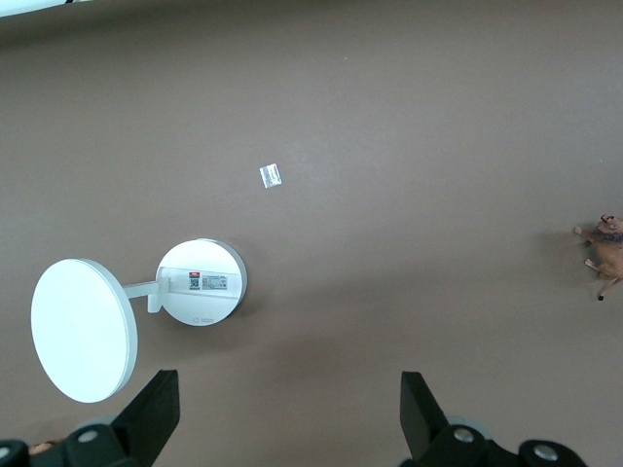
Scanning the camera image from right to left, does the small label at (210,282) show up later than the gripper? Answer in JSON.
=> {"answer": "yes"}
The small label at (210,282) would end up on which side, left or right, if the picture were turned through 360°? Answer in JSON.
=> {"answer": "left"}
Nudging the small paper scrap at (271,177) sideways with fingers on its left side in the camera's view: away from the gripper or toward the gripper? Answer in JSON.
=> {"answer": "toward the gripper"}
